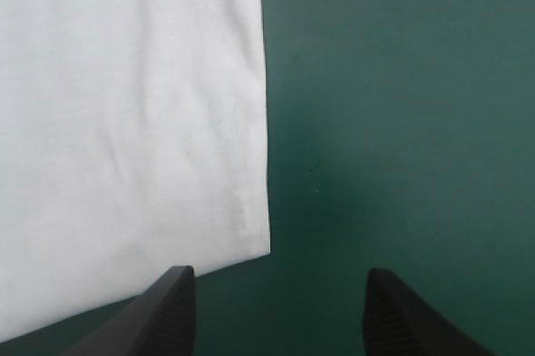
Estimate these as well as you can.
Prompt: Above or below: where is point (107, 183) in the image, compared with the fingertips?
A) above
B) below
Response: A) above

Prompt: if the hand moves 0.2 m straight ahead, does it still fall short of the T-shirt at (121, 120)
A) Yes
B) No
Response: B) No

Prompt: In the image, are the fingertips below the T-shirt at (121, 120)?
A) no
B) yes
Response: B) yes

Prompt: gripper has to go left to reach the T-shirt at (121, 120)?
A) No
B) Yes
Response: B) Yes

